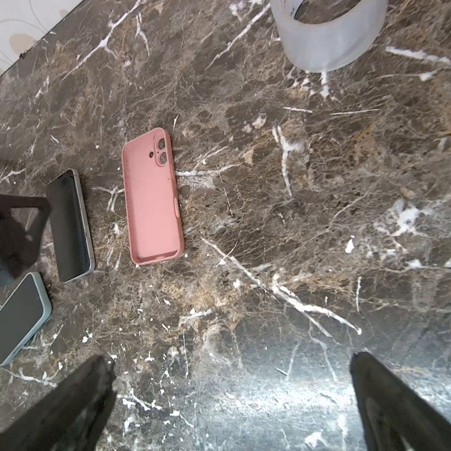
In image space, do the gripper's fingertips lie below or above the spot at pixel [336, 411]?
above
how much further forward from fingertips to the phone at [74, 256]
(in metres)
0.236 m
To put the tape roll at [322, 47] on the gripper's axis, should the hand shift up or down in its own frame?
up
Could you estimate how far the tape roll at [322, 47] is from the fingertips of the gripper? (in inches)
9.5 in
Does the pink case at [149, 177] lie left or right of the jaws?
left
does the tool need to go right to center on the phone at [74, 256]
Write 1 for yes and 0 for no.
0
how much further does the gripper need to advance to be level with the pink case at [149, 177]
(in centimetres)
24.5 cm
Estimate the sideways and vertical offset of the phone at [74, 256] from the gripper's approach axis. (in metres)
left by 0.215 m, then down by 0.110 m
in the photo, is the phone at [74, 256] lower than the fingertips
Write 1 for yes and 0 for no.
0
